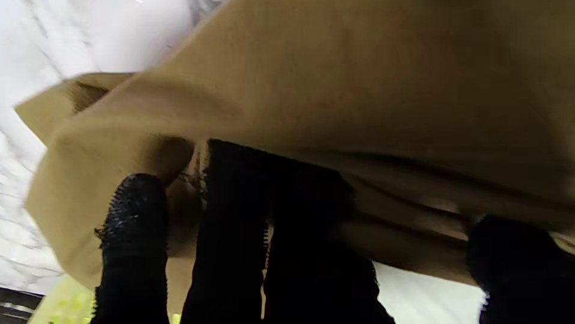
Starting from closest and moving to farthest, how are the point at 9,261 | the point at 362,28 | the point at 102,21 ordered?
the point at 362,28, the point at 102,21, the point at 9,261

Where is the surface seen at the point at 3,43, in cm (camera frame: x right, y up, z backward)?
(-13.0, 5.4, -15.0)

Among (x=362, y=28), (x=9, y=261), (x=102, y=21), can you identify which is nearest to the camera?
(x=362, y=28)

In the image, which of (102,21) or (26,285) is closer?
(102,21)

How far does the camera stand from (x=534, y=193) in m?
0.11

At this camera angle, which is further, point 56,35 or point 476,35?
point 56,35

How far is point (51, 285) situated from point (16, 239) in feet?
0.41

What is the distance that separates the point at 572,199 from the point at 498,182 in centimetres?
2.4

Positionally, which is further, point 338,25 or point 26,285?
point 26,285

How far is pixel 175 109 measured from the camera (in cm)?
11.3

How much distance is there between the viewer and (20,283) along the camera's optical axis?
0.39 metres

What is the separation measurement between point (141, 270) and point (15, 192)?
210 mm

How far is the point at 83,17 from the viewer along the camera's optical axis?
0.14m

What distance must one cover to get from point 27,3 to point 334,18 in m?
0.13

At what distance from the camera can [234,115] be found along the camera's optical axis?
0.357ft

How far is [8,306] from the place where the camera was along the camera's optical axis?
0.42 meters

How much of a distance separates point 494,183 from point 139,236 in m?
0.12

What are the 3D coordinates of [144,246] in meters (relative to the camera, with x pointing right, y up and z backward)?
(-0.046, -0.027, -0.104)

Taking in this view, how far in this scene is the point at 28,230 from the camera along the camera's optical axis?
28.8cm

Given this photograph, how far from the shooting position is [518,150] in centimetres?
10.6

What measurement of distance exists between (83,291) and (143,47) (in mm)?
275

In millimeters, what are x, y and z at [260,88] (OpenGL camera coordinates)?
(-9, 23, -105)

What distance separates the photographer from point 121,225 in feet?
0.34
